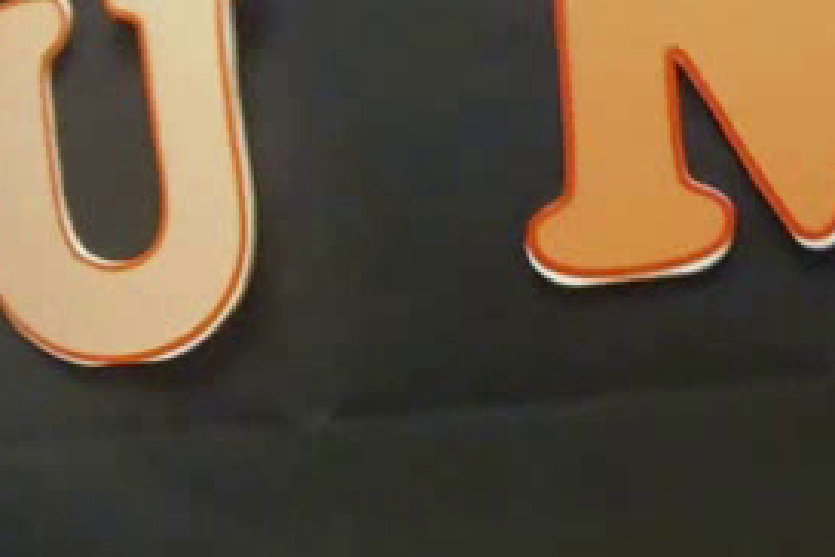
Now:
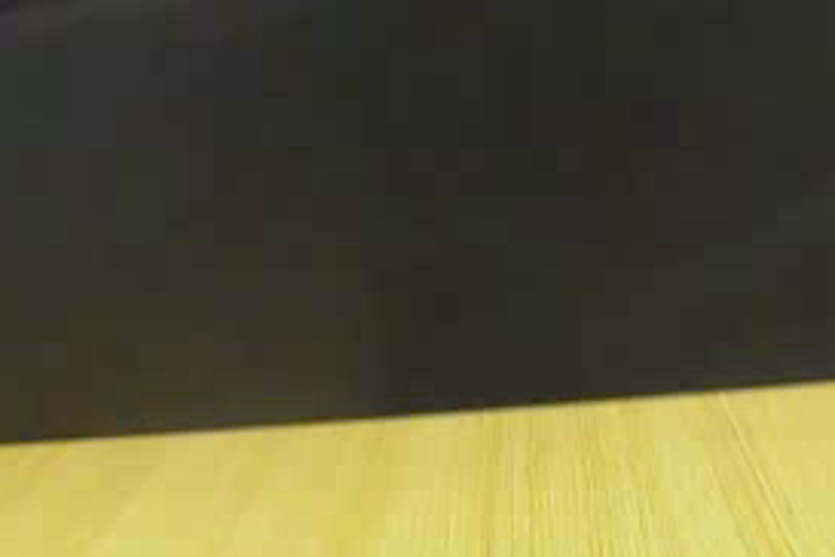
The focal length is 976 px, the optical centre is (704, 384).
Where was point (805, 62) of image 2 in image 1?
out of view
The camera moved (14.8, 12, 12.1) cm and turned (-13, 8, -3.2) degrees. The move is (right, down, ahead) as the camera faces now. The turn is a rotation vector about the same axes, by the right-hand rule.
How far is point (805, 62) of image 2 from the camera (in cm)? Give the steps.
In image 1: out of view, so can't triangulate
Estimated depth ~ 56.0 cm
